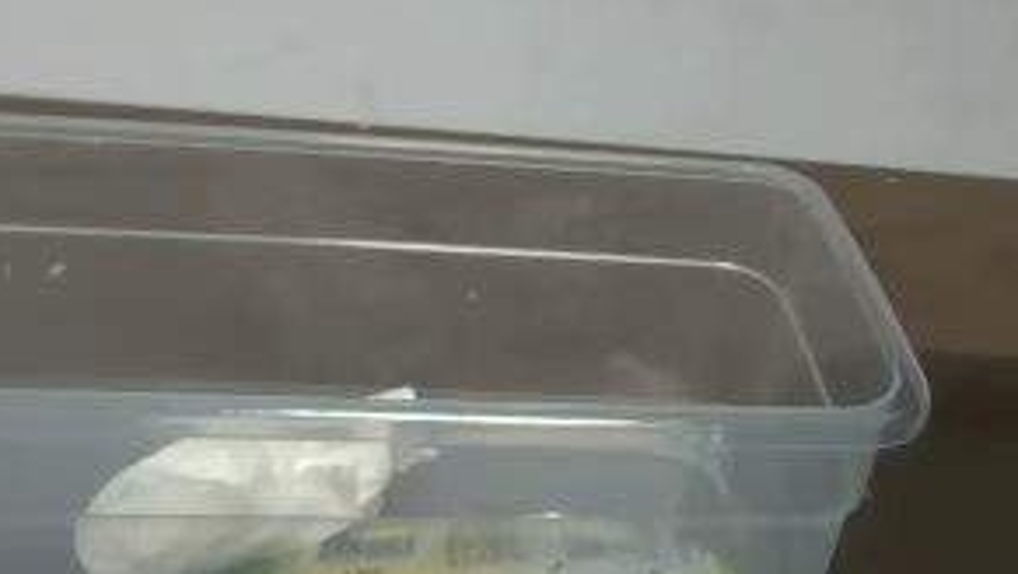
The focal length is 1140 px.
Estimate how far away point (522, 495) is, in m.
0.25
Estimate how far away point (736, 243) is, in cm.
35.4
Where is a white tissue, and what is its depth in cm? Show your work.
Pixel: (222, 502)
Opposite edges: (78, 540), (394, 450)
Span in the image = √((394 − 78)² + (540 − 450)²) = 329 px
Actual span ≈ 7.4 cm
Distance from the camera = focal length × actual span ÷ span in the image = 1140 × 7.4 ÷ 329 = 25.6 cm
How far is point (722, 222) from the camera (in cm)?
35.1
